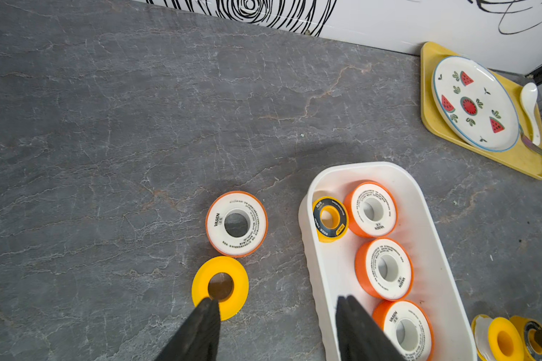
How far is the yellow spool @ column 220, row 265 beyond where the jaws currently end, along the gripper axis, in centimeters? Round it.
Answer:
13 cm
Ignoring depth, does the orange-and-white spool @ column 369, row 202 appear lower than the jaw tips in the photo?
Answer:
No
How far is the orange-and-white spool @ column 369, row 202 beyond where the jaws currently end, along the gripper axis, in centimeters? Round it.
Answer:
23 cm
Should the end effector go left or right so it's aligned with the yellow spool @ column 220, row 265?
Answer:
Left
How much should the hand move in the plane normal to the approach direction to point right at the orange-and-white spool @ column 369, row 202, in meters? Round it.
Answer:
Right: 0.13 m; down: 0.11 m
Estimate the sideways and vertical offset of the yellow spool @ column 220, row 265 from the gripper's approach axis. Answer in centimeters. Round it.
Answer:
Left: 6 cm; down: 11 cm
